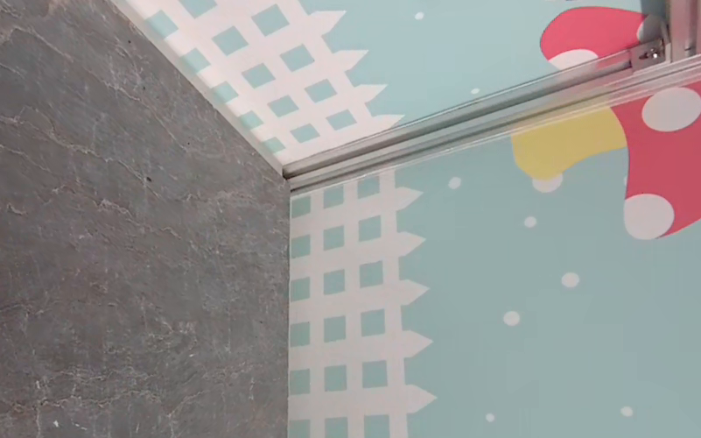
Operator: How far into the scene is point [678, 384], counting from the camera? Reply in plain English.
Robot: From the lens, point [678, 384] is about 0.612 m away.
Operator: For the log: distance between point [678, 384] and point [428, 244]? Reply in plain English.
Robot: Point [428, 244] lies at a distance from point [678, 384] of about 0.271 m.
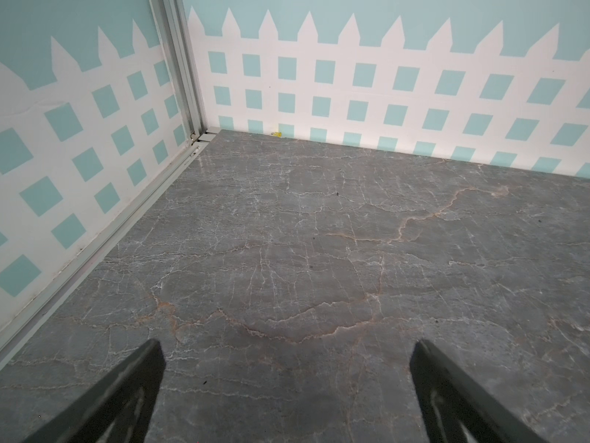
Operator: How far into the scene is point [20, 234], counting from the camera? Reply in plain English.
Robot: From the lens, point [20, 234] is about 0.236 m away.
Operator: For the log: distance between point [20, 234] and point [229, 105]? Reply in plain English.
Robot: Point [229, 105] lies at a distance from point [20, 234] of about 0.337 m.
